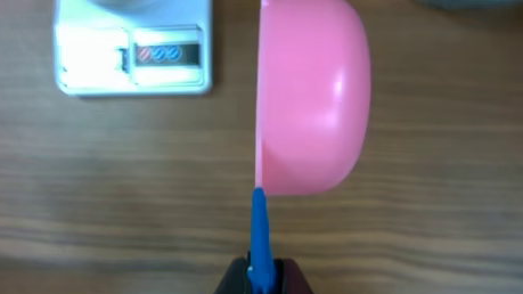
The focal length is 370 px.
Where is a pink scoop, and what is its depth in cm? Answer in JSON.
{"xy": [312, 97], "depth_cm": 10.0}
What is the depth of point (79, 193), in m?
0.372
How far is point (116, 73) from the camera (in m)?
0.359
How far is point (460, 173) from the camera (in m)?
0.348
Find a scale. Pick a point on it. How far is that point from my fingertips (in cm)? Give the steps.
Where the fingertips would meet: at (264, 276), depth ≈ 9.5 cm
Scale: at (133, 46), depth ≈ 35.6 cm
Forward = object depth - fingertip depth = 35.6 - 9.5 = 26.1 cm
Right of the fingertips ≈ -12.7 cm
Down from the fingertips ≈ -12.6 cm
Distance = √(forward² + right² + down²) = √(26.1² + (-12.7)² + (-12.6)²) = 31.6 cm
